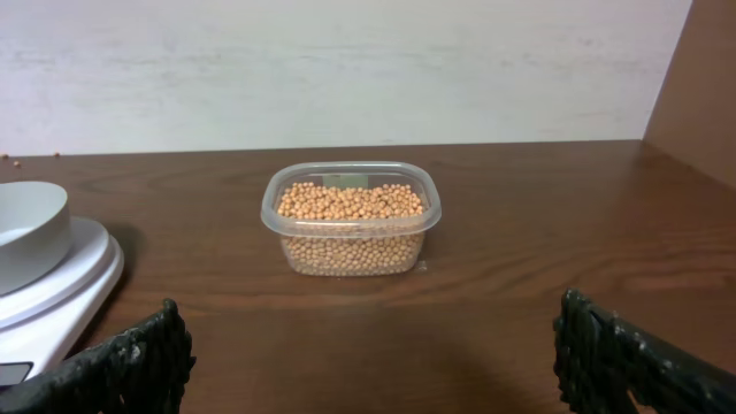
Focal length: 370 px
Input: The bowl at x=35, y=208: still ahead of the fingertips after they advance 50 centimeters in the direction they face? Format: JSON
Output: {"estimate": false}
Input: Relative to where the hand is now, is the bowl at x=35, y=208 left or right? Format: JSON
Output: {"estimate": "left"}
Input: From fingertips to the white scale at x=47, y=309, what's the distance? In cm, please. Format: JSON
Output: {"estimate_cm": 31}
